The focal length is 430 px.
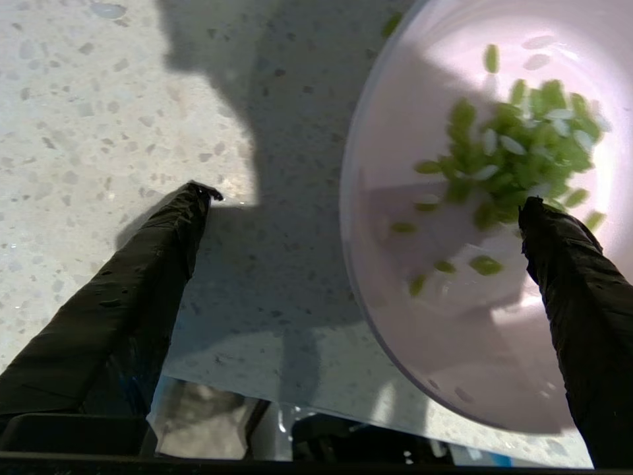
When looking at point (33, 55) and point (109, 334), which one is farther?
point (33, 55)

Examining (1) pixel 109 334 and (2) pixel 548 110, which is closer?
(1) pixel 109 334

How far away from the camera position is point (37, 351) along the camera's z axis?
0.241 ft

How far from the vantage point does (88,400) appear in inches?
2.62

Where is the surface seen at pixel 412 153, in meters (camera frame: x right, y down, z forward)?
(0.029, -0.026, 0.132)

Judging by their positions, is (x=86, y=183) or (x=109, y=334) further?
(x=86, y=183)

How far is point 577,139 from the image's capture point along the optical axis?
0.443ft

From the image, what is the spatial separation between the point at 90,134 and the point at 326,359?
0.347ft

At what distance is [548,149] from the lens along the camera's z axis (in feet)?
0.44

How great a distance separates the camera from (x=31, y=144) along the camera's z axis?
12.6cm

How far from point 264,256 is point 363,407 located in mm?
69

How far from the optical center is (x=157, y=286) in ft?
0.31

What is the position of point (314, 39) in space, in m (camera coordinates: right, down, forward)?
(-0.001, -0.061, 0.133)

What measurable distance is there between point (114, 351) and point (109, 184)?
7.2cm

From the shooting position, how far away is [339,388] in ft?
0.51

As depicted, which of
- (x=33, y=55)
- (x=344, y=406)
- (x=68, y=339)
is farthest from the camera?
(x=344, y=406)

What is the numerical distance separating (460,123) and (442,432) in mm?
116

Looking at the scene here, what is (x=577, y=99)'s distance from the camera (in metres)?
0.13

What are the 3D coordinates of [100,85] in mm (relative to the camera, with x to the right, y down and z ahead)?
(-63, -44, 126)

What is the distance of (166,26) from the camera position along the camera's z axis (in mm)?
126

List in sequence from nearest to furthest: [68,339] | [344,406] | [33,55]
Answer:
[68,339], [33,55], [344,406]

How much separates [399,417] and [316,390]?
0.114 ft

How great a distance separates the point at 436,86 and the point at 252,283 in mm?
85
